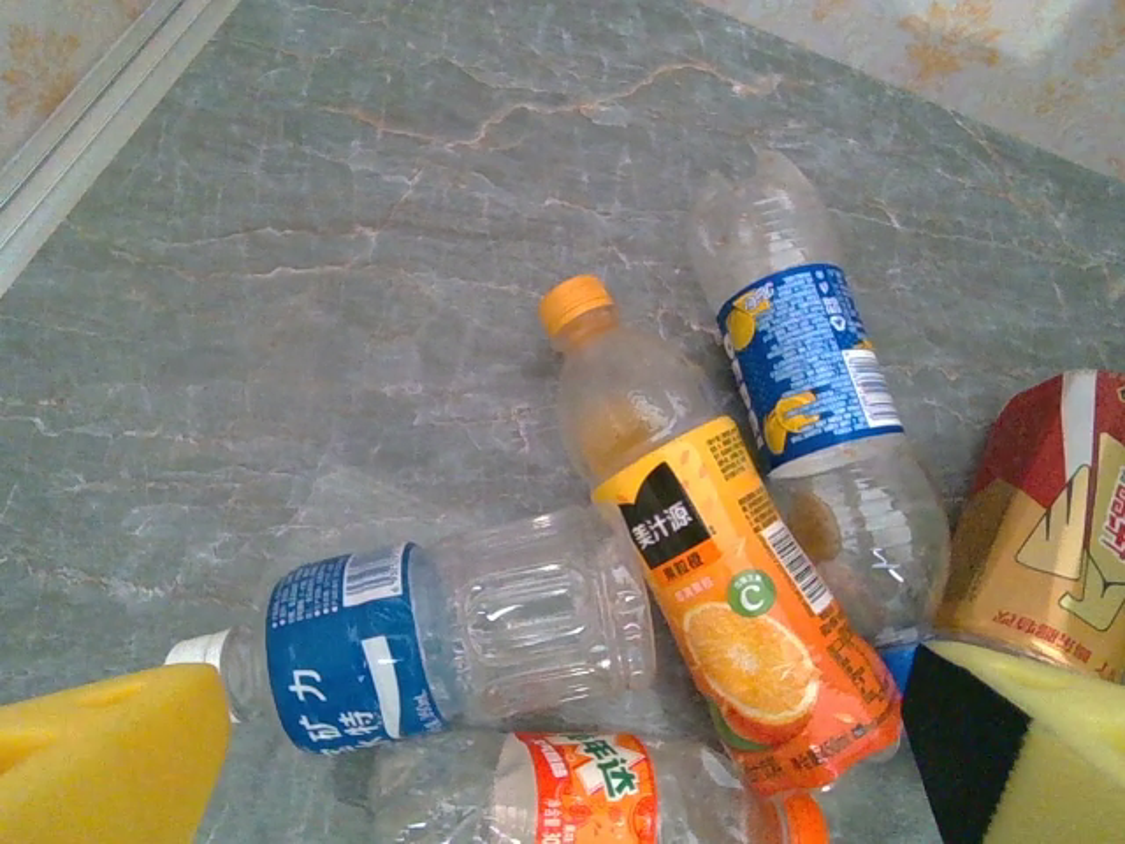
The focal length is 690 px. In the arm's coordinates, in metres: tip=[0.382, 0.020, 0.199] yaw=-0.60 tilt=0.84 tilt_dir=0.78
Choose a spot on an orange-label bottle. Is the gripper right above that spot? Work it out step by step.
Orange-label bottle: pixel (802, 698)
Going straight down, the gripper lands at: (480, 686)
Gap right in the picture ≈ 0.106 m
Gap up in the picture ≈ -0.004 m
Picture right, in the arm's axes = (cos(yaw), sin(yaw)) = (cos(-0.60), sin(-0.60)) = (0.825, -0.565)
Picture up, in the arm's axes = (-sin(yaw), cos(yaw)) = (0.565, 0.825)
Move = gap right · picture right + gap up · picture up = 0.106 · (0.825, -0.565) + (-0.004) · (0.565, 0.825) = (0.085, -0.063) m
Goal = tip + move = (0.382, 0.020) + (0.085, -0.063) = (0.467, -0.043) m
Distance to move = √(0.085² + (-0.063)²) = 0.106 m
Lined up (within 0.02 m)? 0.106 ≥ 0.02, so no
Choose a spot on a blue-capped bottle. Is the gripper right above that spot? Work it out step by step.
Blue-capped bottle: pixel (856, 500)
Going straight down, the gripper lands at: (480, 686)
Gap right in the picture ≈ 0.143 m
Gap up in the picture ≈ 0.066 m
Picture right, in the arm's axes = (cos(yaw), sin(yaw)) = (cos(-0.60), sin(-0.60)) = (0.825, -0.565)
Picture up, in the arm's axes = (-sin(yaw), cos(yaw)) = (0.565, 0.825)
Move = gap right · picture right + gap up · picture up = 0.143 · (0.825, -0.565) + 0.066 · (0.565, 0.825) = (0.155, -0.026) m
Goal = tip + move = (0.382, 0.020) + (0.155, -0.026) = (0.537, -0.006) m
Distance to move = √(0.155² + (-0.026)²) = 0.157 m
Lined up (within 0.02 m)? 0.157 ≥ 0.02, so no
